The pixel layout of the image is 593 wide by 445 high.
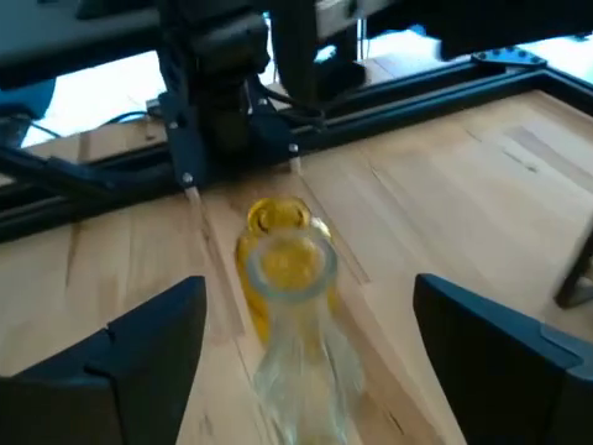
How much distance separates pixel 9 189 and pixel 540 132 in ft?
1.816

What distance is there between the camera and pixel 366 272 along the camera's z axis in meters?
0.310

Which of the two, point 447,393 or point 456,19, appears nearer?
point 447,393

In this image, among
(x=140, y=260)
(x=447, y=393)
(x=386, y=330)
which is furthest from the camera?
(x=140, y=260)

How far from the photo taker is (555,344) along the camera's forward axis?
0.068 meters

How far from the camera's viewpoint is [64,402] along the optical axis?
45 mm

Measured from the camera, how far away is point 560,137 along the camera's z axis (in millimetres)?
411

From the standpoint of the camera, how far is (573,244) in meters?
0.314

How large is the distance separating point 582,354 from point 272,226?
0.534 ft

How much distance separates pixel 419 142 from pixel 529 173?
0.346 feet

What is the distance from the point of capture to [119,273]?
330 millimetres

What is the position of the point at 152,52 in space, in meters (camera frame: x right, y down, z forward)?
(-0.235, -0.277, 0.640)

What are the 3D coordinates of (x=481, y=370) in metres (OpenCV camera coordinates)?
(0.036, 0.029, 0.079)

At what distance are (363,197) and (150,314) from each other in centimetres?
31.2

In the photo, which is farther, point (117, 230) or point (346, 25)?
point (117, 230)

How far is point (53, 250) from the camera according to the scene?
0.357 m

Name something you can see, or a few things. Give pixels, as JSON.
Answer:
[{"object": "clear vase", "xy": [293, 322]}]

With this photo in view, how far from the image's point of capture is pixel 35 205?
0.390m
